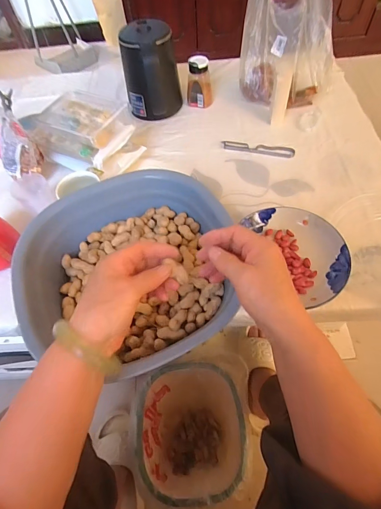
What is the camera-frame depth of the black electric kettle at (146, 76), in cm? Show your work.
Opposite edges: (142, 19), (158, 120)
Physical span across the line of sight ≈ 24.2 cm
Span in pixels = sqrt((158 - 142)^2 + (120 - 19)^2) = 102 px
Focal length ≈ 310 px
Depth = focal length * physical span / span in pixels = 310 * 24.2 / 102 = 73.5 cm
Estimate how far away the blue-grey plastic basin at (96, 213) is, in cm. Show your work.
Opposite edges: (11, 287), (233, 289)
Physical span across the line of sight ≈ 34.0 cm
Span in pixels = sqrt((233 - 11)^2 + (289 - 287)^2) = 222 px
Depth = focal length * physical span / span in pixels = 310 * 34.0 / 222 = 47.5 cm
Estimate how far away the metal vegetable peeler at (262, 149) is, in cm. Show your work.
Opposite edges: (221, 144), (294, 153)
Physical span across the line of sight ≈ 16.5 cm
Span in pixels = sqrt((294 - 221)^2 + (153 - 144)^2) = 74 px
Depth = focal length * physical span / span in pixels = 310 * 16.5 / 74 = 69.1 cm
